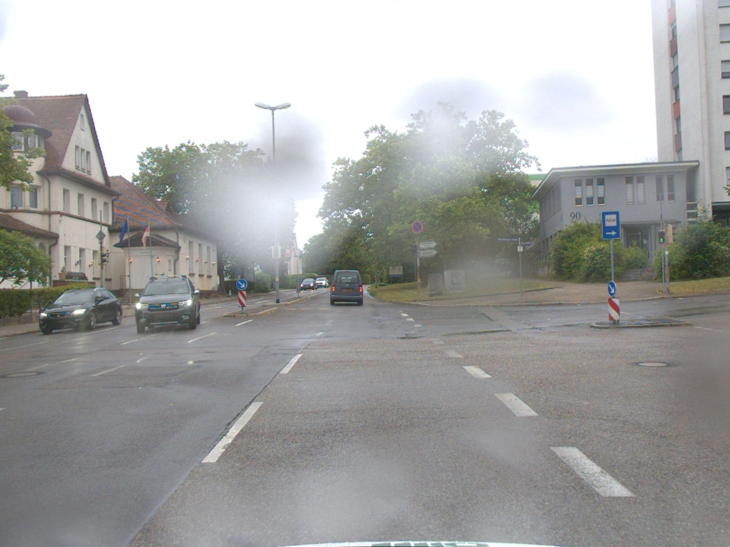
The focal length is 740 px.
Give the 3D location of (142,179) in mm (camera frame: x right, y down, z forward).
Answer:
(-20350, -8165, 68097)

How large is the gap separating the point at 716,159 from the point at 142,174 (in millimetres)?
51012

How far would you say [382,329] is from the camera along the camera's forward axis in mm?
22496

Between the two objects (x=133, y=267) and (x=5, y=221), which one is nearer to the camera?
(x=5, y=221)

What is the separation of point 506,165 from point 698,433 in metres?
72.2

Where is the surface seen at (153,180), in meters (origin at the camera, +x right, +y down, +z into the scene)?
(-19.30, -8.06, 67.96)

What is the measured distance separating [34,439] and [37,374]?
6.59 meters

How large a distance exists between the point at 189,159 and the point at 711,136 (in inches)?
1777

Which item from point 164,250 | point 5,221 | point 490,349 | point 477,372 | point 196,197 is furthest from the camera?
point 196,197

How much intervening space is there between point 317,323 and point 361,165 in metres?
34.8

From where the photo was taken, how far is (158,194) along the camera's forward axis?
72.4m

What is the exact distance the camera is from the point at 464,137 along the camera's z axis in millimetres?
74270

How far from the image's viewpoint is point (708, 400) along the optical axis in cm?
809

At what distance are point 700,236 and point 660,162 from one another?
1093 inches

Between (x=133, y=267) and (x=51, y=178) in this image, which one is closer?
(x=51, y=178)

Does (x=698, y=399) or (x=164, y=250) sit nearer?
(x=698, y=399)

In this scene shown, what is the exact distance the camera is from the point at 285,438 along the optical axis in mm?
7403

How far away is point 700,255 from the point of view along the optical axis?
4190 centimetres

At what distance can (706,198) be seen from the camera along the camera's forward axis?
5544 centimetres

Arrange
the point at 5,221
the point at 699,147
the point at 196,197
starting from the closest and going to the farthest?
the point at 5,221
the point at 699,147
the point at 196,197

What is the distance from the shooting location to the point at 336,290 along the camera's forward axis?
3878 cm

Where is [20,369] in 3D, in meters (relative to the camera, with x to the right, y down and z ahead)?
(-6.92, 1.84, 15.10)

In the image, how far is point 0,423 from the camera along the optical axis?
8.48m
